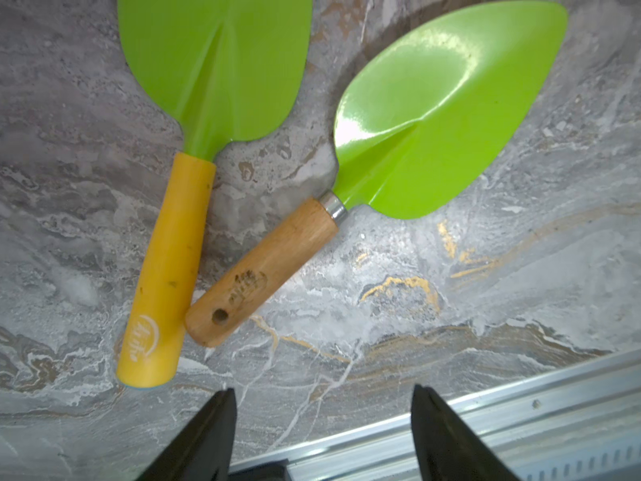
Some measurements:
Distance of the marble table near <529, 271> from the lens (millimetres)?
Approximately 160 millimetres

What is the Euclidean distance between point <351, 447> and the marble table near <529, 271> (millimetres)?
Approximately 168 millimetres

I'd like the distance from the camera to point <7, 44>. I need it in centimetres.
Approximately 10.9 centimetres

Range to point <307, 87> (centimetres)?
Approximately 12.2 centimetres

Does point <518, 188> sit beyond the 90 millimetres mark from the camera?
Yes

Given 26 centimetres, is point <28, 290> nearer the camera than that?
Yes

